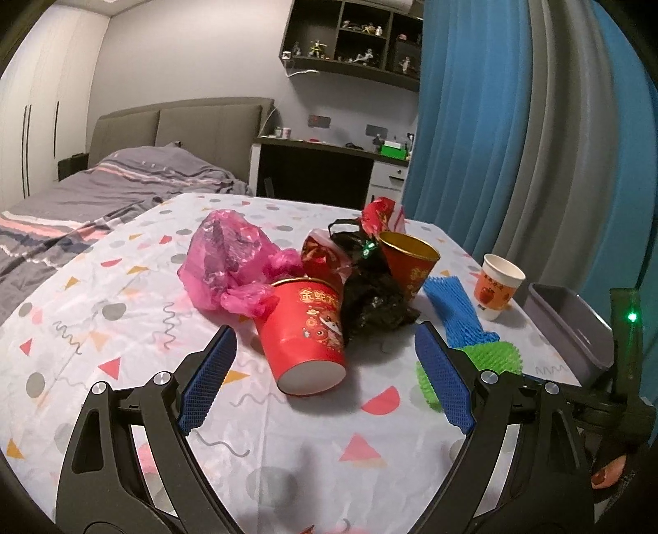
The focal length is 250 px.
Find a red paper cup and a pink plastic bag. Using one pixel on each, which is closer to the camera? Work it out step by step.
Red paper cup: at (300, 334), depth ≈ 16.6 cm
Pink plastic bag: at (231, 264), depth ≈ 22.8 cm
Depths: 16.6 < 22.8
Closer: red paper cup
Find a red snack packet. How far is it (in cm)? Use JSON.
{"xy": [382, 214], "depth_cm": 44.7}
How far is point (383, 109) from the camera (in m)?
1.661
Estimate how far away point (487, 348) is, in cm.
19.5
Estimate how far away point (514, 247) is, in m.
0.499
